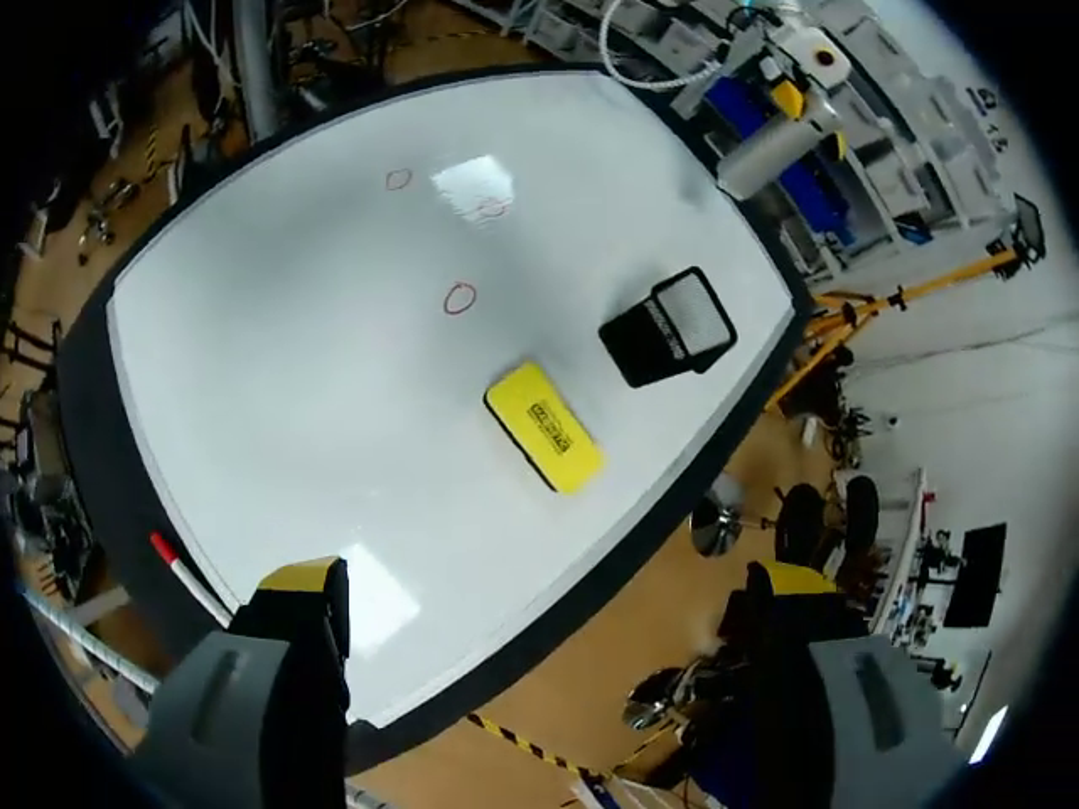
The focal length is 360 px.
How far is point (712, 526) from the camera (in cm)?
136.4
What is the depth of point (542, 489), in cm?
30.8
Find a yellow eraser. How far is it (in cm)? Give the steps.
Position in the image: (523, 400)
Endpoints: (506, 376), (584, 480)
Size in pixels = √((584 − 506)² + (480 − 376)²) = 130 px
True size ≈ 10.7 cm
Depth = focal length × true size / size in pixels = 360 × 10.7 / 130 = 29.6 cm
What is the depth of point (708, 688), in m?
1.11
